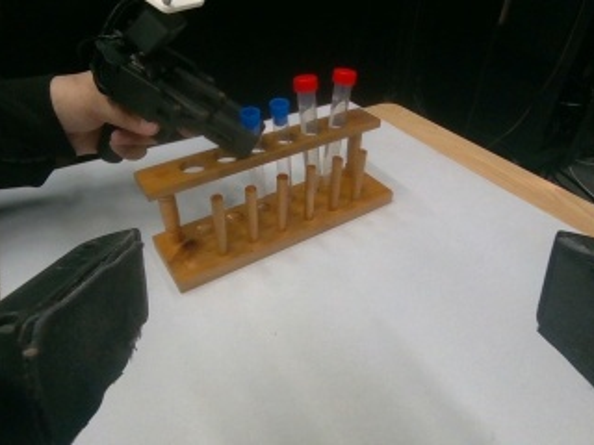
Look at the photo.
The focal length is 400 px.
- What distance is point 212,38 from the camera at, in inches?
= 44.7
- I want to know how far the wooden rack at 270,217 is from the camera. Give it in inches. It may not be in the frame, in which case answer "not visible".
= 15.4
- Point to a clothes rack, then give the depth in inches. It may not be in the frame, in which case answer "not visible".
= not visible
